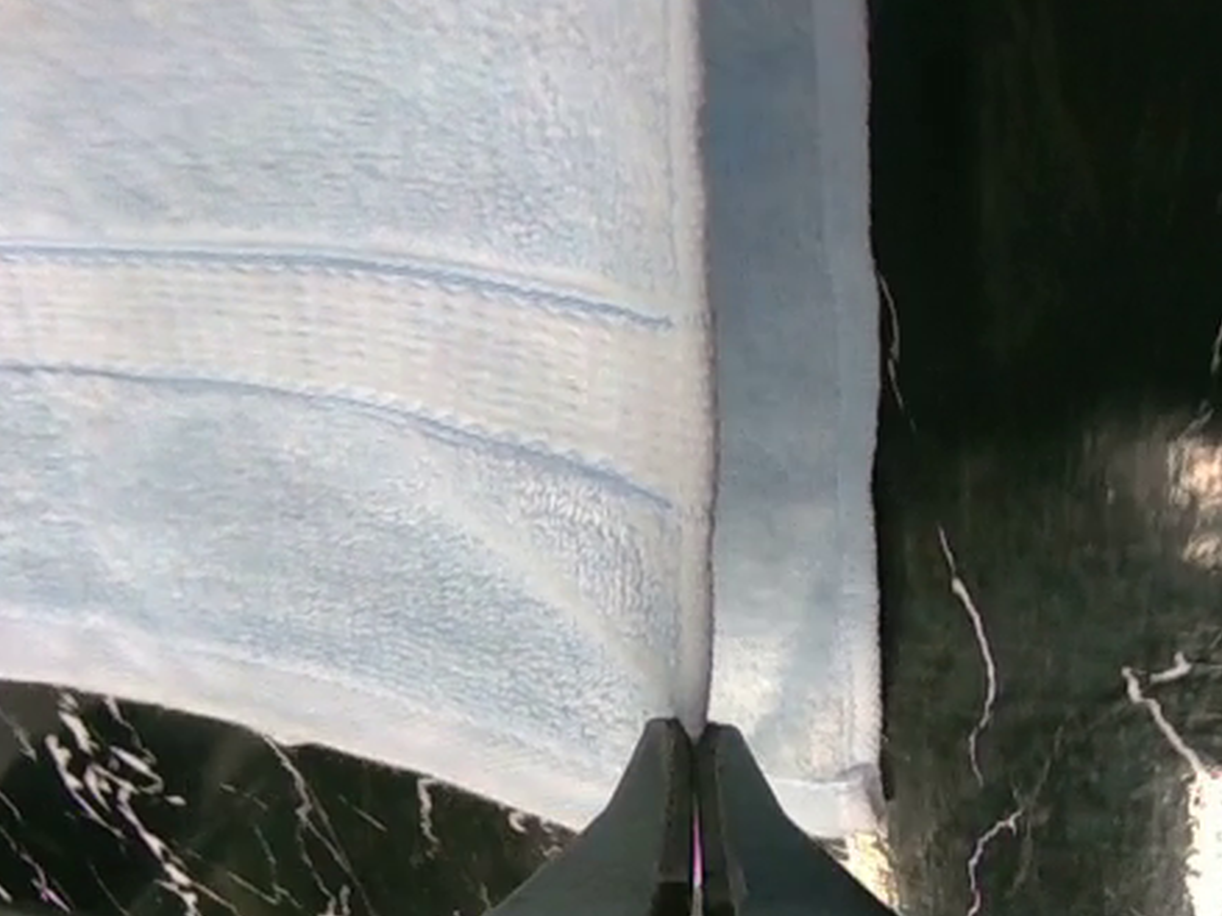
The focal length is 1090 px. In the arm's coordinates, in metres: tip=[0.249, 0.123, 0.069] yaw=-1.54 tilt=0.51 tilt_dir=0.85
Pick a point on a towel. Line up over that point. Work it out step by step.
Towel: pixel (268, 377)
Going straight down, the gripper lands at: (815, 570)
Error right in the picture ≈ -0.113 m
Error up in the picture ≈ 0.023 m
Picture right, in the arm's axes = (cos(yaw), sin(yaw)) = (cos(-1.54), sin(-1.54)) = (0.031, -1.000)
Picture up, in the arm's axes = (-sin(yaw), cos(yaw)) = (1.000, 0.031)
Move = error right · picture right + error up · picture up = -0.113 · (0.031, -1.000) + 0.023 · (1.000, 0.031) = (0.019, 0.114) m
New position = tip + move = (0.249, 0.123) + (0.019, 0.114) = (0.268, 0.237) m
Distance to move = √(0.019² + 0.114²) = 0.116 m
Lined up before the move (within 0.02 m)? 0.116 ≥ 0.02, so no
